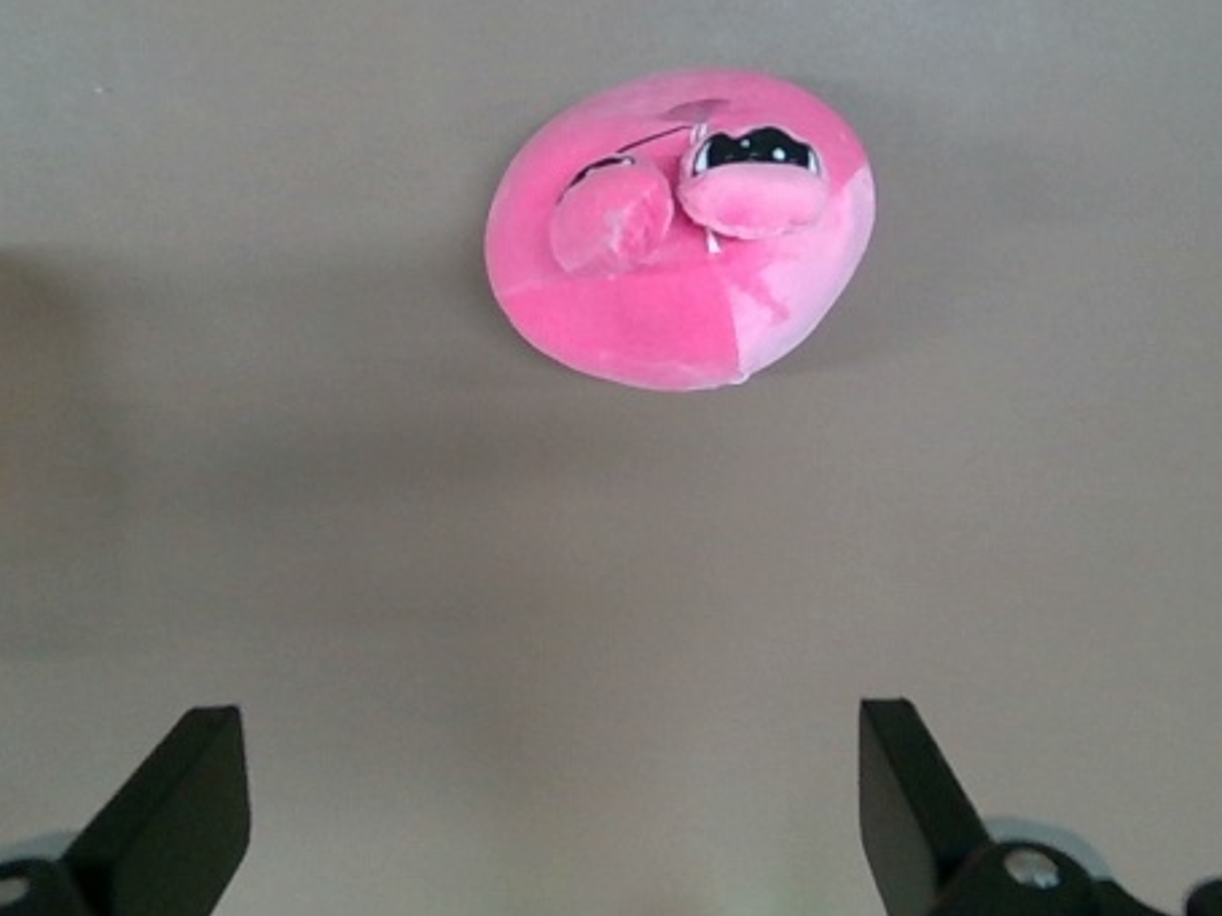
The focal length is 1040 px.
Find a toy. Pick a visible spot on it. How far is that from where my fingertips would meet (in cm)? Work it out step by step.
Where the fingertips would meet: pixel (555, 721), depth ≈ 16.4 cm
Toy: pixel (680, 224), depth ≈ 41.7 cm
Ahead = object depth − fingertip depth = 41.7 − 16.4 = 25.3 cm
Right of the fingertips ≈ 3.3 cm
Down from the fingertips ≈ -10.7 cm
Distance = √(ahead² + right² + down²) = √(25.3² + 3.3² + (-10.7)²) = 27.7 cm
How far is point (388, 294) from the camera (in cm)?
59.3
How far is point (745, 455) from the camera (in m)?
0.603
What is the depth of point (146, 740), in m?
0.667
